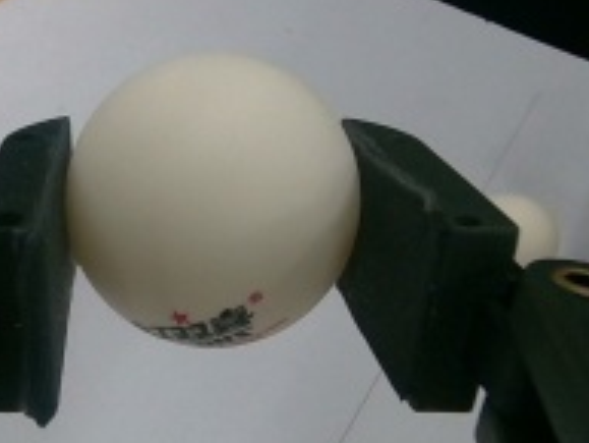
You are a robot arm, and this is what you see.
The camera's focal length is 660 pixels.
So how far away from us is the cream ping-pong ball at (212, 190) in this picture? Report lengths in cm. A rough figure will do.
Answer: 9
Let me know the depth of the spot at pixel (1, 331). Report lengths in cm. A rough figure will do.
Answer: 8
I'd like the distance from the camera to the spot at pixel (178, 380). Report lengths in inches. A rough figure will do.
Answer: 10
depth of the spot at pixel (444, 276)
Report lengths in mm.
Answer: 85
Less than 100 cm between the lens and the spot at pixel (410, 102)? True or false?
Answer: True.
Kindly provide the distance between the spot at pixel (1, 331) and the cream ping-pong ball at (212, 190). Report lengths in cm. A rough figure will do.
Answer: 3
